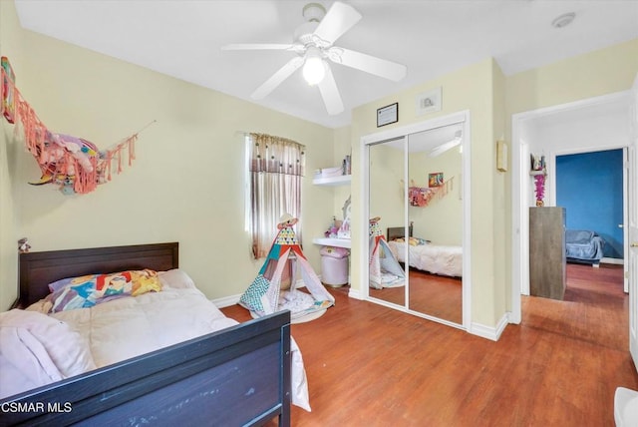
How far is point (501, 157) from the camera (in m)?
2.525
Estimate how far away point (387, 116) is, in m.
3.230
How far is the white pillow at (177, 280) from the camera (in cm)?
245.2
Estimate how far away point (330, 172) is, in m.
4.020
